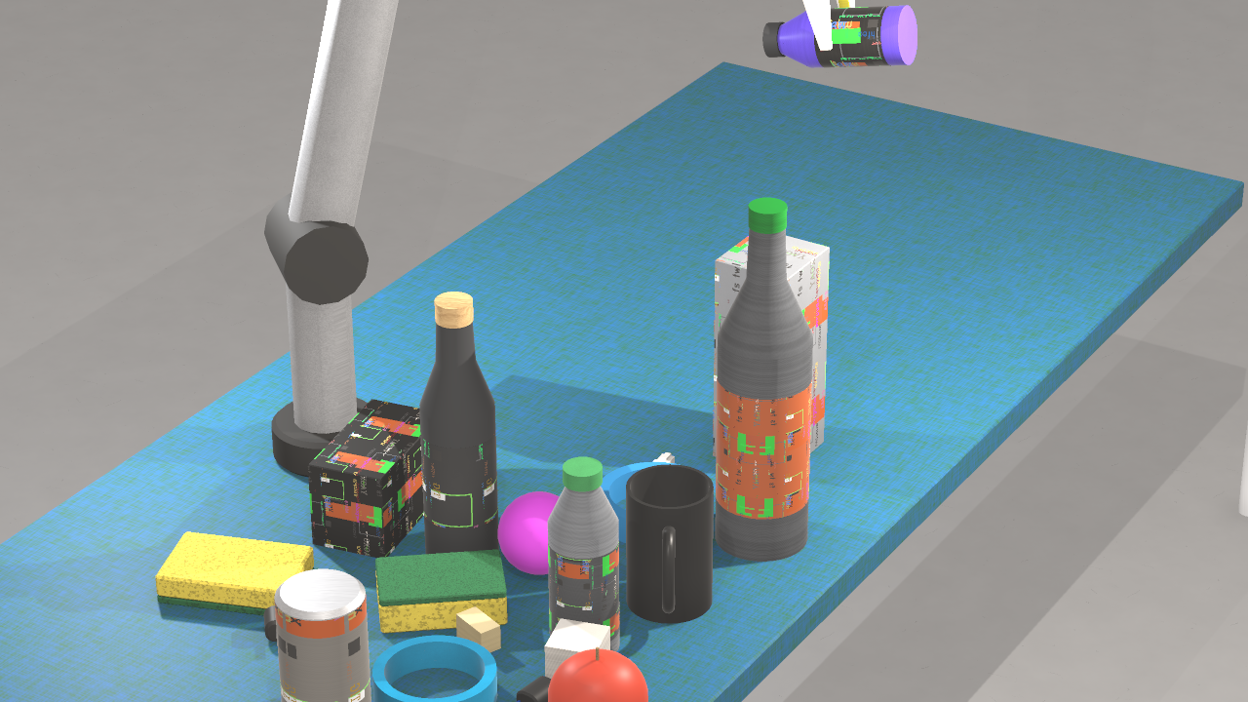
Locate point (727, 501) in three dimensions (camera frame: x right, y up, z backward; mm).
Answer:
(84, -122, -2470)

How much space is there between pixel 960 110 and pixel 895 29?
2499mm

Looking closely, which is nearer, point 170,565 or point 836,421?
point 170,565

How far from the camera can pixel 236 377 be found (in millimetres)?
4238

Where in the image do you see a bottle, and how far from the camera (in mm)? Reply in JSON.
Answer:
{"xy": [584, 551], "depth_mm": 2304}

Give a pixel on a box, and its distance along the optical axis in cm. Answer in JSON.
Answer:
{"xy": [369, 482], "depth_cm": 245.5}

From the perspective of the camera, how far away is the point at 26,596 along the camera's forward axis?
2.440 m

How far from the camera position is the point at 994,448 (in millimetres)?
2690

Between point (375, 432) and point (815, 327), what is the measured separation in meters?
0.381

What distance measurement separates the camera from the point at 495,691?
2.303 metres

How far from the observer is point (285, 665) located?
2227 mm

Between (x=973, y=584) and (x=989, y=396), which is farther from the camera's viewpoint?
(x=973, y=584)

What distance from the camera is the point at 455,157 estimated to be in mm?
4880

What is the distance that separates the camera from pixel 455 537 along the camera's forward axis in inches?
96.62

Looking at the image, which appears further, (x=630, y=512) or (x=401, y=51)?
(x=401, y=51)

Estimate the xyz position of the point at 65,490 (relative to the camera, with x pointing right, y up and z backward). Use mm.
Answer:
(-724, -181, -3970)

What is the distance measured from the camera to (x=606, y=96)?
16.712 ft

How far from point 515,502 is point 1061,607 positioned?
1.424m

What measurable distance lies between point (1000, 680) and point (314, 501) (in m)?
1.321
